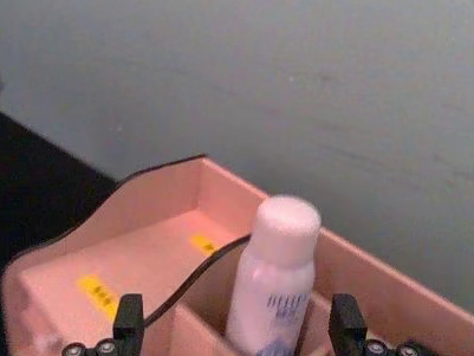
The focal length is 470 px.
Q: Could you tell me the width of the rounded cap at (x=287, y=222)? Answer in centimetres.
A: 3
